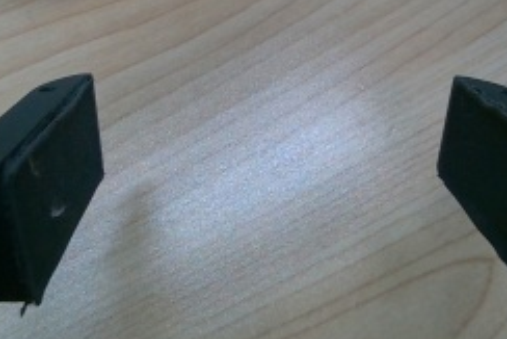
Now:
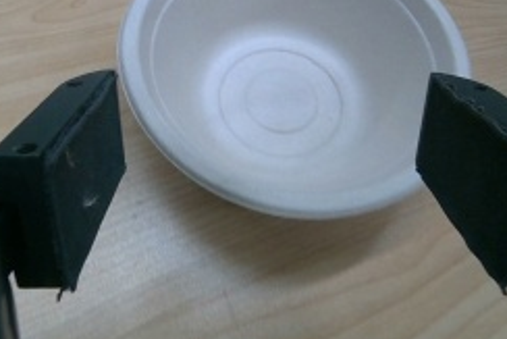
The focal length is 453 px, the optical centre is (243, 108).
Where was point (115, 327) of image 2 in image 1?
out of view
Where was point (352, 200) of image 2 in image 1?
out of view
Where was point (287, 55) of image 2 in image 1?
out of view
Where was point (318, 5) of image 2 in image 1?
out of view
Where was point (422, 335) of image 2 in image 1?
[243, 14]
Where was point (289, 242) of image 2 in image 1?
out of view
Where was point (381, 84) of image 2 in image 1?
out of view
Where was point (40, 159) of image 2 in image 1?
on the gripper
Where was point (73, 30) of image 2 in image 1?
out of view
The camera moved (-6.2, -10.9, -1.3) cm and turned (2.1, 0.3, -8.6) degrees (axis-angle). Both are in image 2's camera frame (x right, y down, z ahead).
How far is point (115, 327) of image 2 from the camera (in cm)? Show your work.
In image 1: out of view, so can't triangulate
Depth ≈ 15.7 cm
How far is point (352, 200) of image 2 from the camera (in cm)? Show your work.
In image 1: out of view, so can't triangulate
Depth ≈ 14.0 cm
